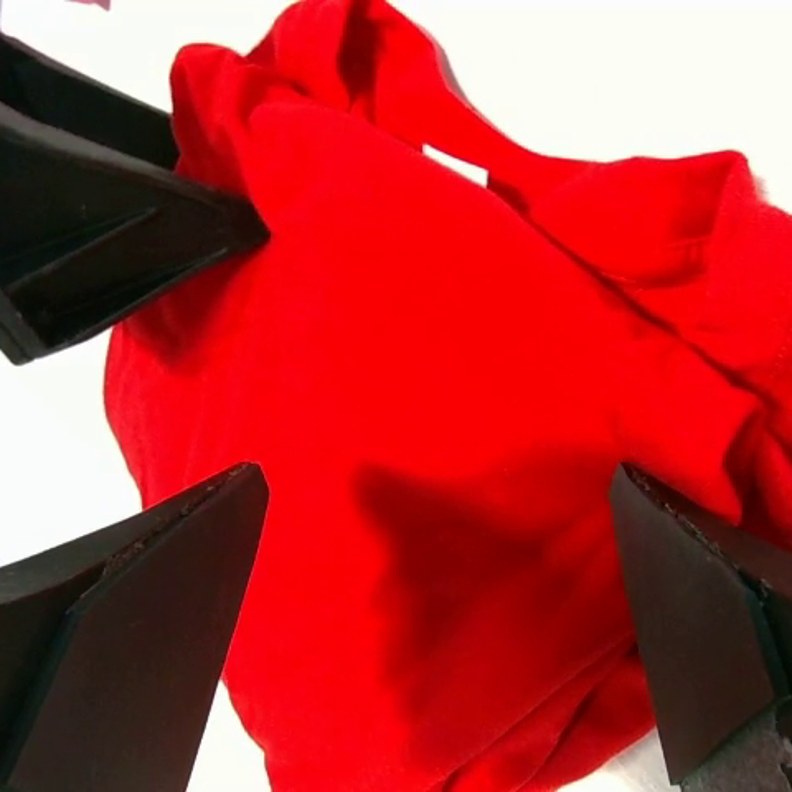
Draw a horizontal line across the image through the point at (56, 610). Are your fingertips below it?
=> No
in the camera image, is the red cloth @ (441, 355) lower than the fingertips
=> No
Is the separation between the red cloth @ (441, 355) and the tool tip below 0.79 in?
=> No
